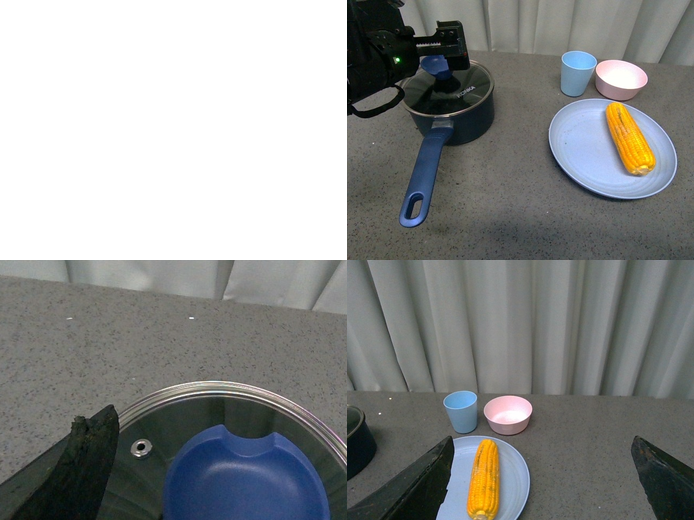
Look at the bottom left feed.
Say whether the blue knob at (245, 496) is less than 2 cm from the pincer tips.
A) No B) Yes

A) No

